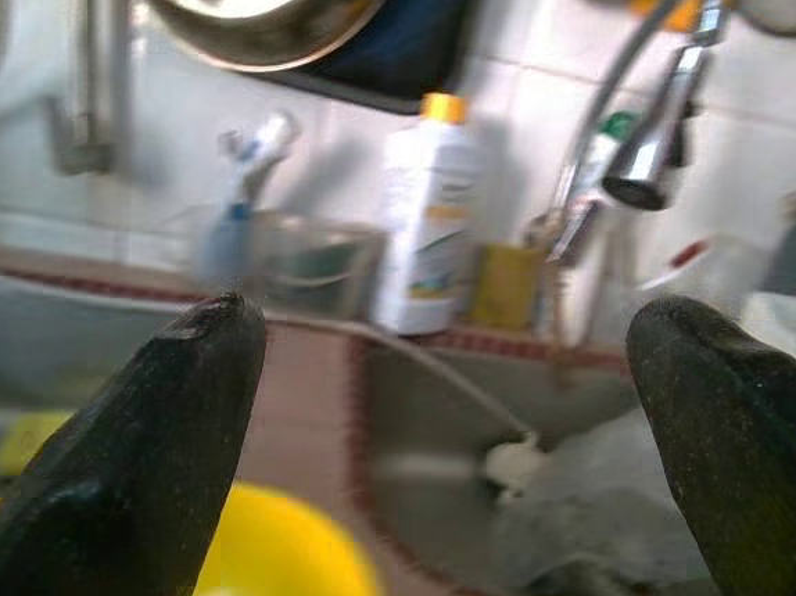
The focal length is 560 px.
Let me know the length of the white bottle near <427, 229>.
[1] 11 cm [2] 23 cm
2

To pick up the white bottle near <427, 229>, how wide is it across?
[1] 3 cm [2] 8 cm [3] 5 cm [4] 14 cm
2

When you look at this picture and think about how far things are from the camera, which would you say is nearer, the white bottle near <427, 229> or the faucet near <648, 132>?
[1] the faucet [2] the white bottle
1

